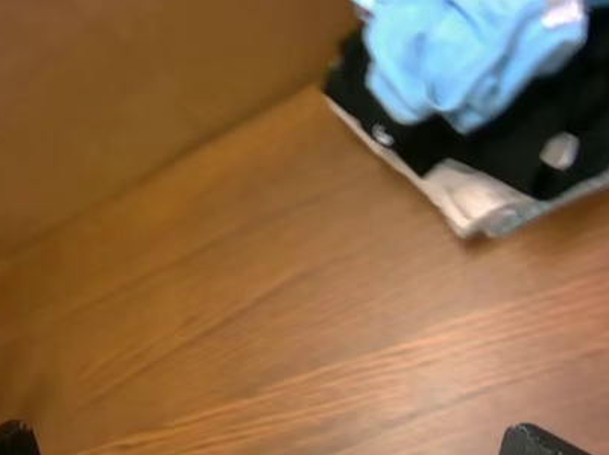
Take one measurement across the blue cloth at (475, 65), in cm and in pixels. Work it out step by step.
Real size ≈ 14.6 cm
Edges: (372, 65), (564, 65)
Size in pixels = 564 - 372 = 192 px
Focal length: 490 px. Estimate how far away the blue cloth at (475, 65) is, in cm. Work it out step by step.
Depth = focal length * real size / size in pixels = 490 * 14.6 / 192 = 37.3 cm
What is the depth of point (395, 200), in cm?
57.7
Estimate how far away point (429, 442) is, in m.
0.483
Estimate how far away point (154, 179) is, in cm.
75.9
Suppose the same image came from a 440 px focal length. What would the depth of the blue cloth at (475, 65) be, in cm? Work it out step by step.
Depth = focal length * real size / size in pixels = 440 * 14.6 / 192 = 33.5 cm
